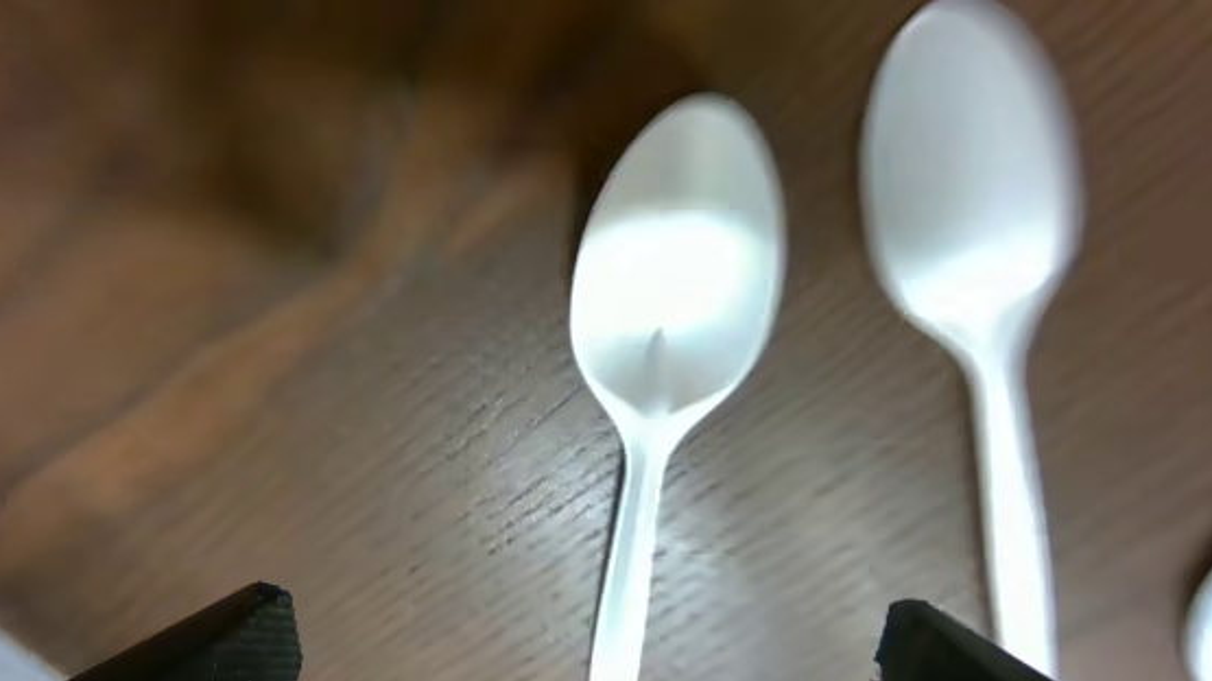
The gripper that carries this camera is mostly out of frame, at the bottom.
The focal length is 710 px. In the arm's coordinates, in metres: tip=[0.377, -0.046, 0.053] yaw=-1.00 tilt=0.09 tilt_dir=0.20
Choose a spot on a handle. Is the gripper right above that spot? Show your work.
Handle: pixel (1014, 511)
Where the gripper would land: (574, 447)
Error right in the image ≈ 0.102 m
Error up in the image ≈ -0.015 m
Image right, in the arm's axes = (cos(yaw), sin(yaw)) = (cos(-1.00), sin(-1.00)) = (0.540, -0.841)
Image up, in the arm's axes = (-sin(yaw), cos(yaw)) = (0.841, 0.540)
Move = error right × image right + error up × image up = 0.102 × (0.540, -0.841) + (-0.015) × (0.841, 0.540) = (0.042, -0.094) m
New position = tip + move = (0.377, -0.046) + (0.042, -0.094) = (0.419, -0.140) m
Length of the move = √(0.042² + (-0.094)²) = 0.103 m
Lined up (within 0.02 m)? 0.103 ≥ 0.02, so no
